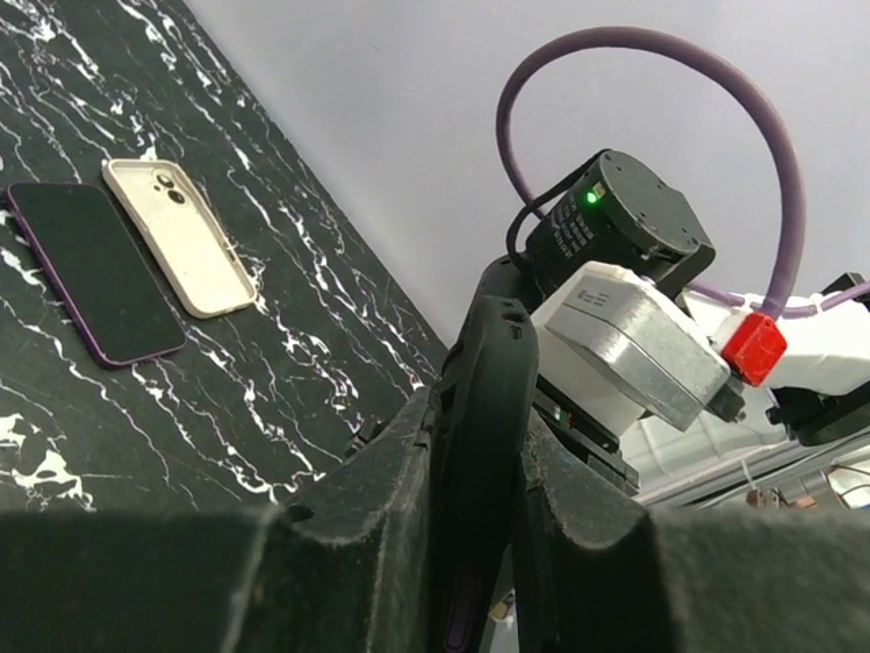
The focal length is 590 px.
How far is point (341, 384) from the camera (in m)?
0.593
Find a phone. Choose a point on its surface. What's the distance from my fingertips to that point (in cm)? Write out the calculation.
Where the fingertips would meet: at (472, 402), depth ≈ 14.9 cm
Phone: at (74, 227), depth ≈ 42.2 cm
Forward = object depth - fingertip depth = 42.2 - 14.9 = 27.3 cm
Right of the fingertips ≈ -29.3 cm
Down from the fingertips ≈ -9.3 cm
Straight-line distance = √(forward² + right² + down²) = √(27.3² + (-29.3)² + (-9.3)²) = 41.1 cm
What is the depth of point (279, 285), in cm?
59.0
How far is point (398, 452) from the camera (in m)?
0.100
